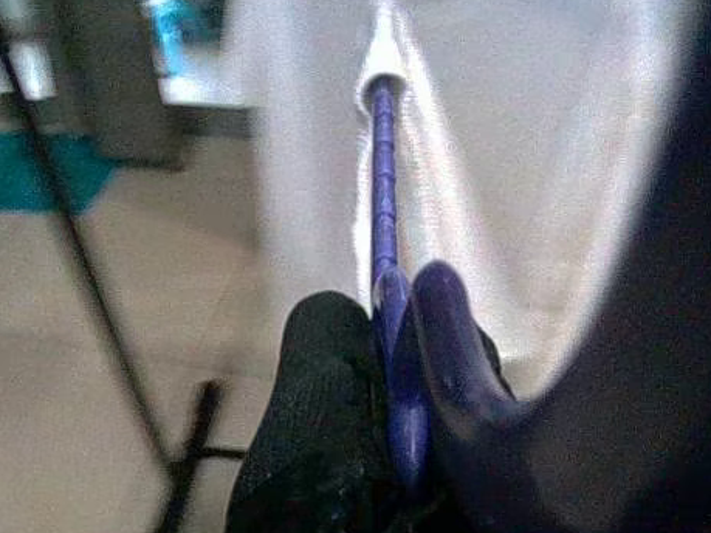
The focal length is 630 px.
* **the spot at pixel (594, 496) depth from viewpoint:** 6 cm
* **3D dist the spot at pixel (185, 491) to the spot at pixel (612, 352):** 91 cm
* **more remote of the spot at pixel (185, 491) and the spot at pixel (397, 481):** The spot at pixel (185, 491)
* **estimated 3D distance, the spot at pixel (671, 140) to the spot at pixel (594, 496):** 4 cm
